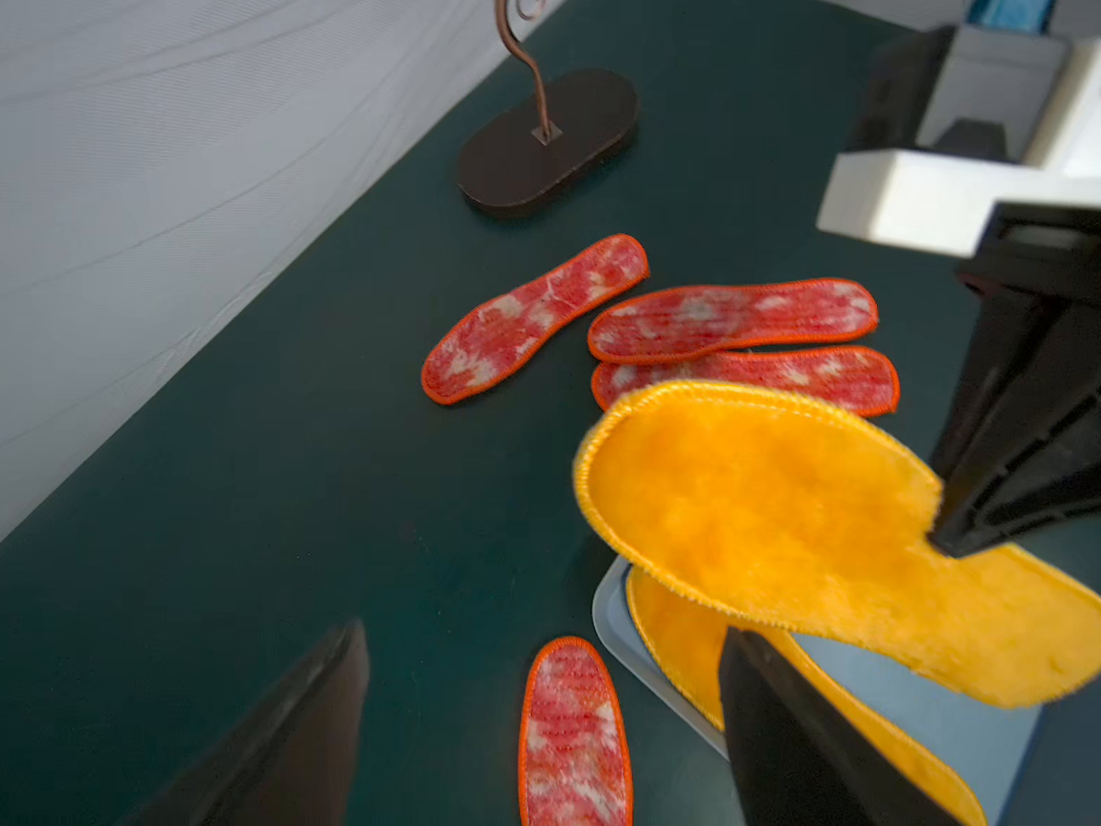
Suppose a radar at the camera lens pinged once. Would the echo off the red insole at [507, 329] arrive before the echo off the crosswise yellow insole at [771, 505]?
no
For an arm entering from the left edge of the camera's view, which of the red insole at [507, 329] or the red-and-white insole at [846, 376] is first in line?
the red insole
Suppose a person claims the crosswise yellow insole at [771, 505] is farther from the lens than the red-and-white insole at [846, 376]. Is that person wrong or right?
wrong
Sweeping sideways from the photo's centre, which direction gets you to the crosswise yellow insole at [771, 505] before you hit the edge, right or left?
right
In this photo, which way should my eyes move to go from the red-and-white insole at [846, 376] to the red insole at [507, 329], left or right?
left
